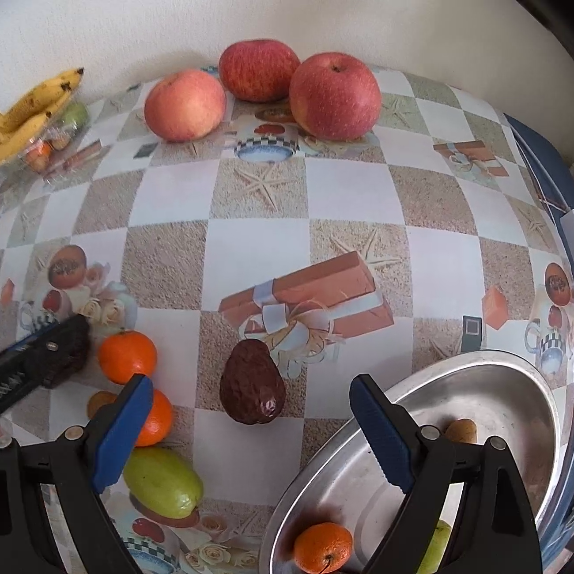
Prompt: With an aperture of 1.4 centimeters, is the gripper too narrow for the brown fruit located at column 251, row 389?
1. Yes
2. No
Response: 1

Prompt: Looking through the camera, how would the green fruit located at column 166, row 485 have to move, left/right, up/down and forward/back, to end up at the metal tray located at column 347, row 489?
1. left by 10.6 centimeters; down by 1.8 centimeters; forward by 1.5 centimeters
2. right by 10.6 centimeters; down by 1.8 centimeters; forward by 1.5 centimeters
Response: 2

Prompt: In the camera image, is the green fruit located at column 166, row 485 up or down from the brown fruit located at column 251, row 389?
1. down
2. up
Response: 1

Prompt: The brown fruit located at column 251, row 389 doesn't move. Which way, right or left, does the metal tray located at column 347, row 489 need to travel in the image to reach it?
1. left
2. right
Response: 1

